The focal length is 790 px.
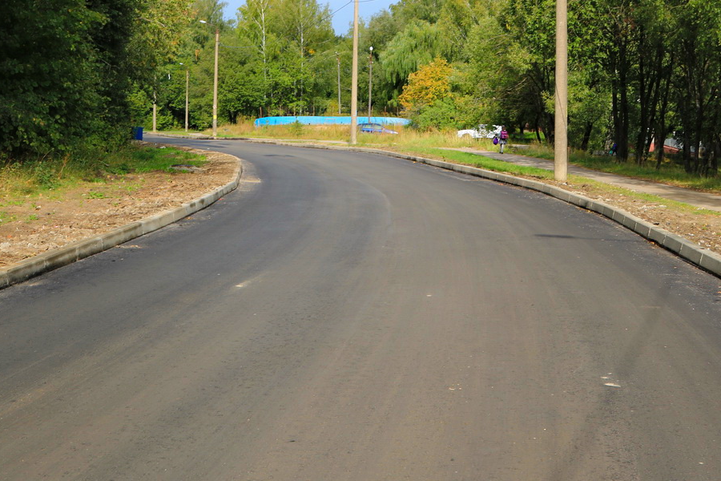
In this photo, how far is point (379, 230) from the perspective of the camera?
37.8 feet

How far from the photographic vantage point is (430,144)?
132 feet

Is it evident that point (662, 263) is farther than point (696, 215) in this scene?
No

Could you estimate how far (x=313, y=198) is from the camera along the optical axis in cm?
1586

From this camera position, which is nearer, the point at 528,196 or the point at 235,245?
the point at 235,245

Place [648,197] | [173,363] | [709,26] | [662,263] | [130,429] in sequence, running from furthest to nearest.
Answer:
[709,26] → [648,197] → [662,263] → [173,363] → [130,429]

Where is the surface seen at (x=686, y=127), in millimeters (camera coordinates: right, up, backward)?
(11236, 3880, -27071)

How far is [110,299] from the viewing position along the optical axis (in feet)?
23.5

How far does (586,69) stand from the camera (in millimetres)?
31728

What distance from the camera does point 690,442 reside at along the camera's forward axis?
4.18 metres

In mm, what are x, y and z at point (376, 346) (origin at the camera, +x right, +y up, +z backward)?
(113, -770, -5751)

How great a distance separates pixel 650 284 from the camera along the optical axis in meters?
8.31

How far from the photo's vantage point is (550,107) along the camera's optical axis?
3609cm

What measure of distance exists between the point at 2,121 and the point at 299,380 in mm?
12643

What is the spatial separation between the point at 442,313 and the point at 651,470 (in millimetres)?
3068

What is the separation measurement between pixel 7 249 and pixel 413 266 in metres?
4.64

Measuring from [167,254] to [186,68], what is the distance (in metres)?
64.2

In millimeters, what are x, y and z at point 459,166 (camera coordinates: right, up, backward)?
(3221, 2418, -25563)

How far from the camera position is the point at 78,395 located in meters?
4.69

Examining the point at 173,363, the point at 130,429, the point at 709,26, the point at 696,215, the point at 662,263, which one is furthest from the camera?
the point at 709,26

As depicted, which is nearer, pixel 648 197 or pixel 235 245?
pixel 235 245

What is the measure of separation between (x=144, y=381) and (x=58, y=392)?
19.8 inches

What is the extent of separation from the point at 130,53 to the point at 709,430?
93.8 feet
